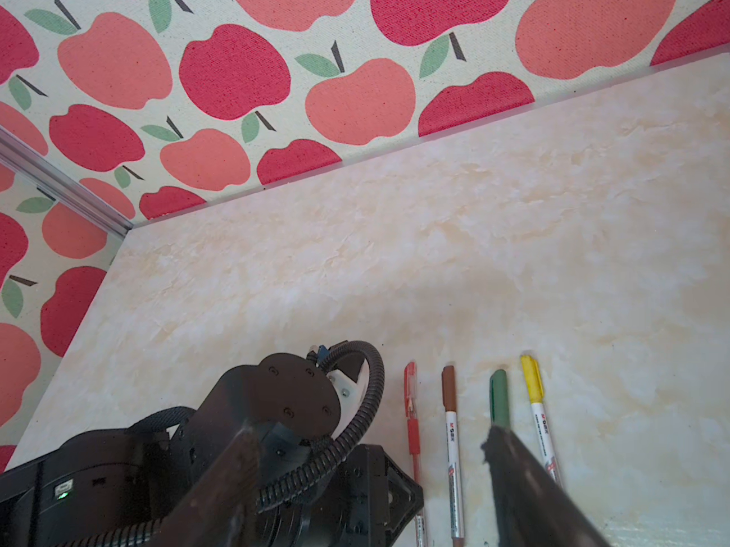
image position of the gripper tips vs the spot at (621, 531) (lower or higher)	higher
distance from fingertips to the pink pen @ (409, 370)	13.2 inches
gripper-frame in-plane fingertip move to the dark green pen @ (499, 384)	right: 4.9 inches / down: 7.8 inches
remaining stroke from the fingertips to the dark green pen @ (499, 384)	7.9 inches
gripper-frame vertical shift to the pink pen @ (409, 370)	down: 8.8 inches
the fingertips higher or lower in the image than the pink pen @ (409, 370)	lower
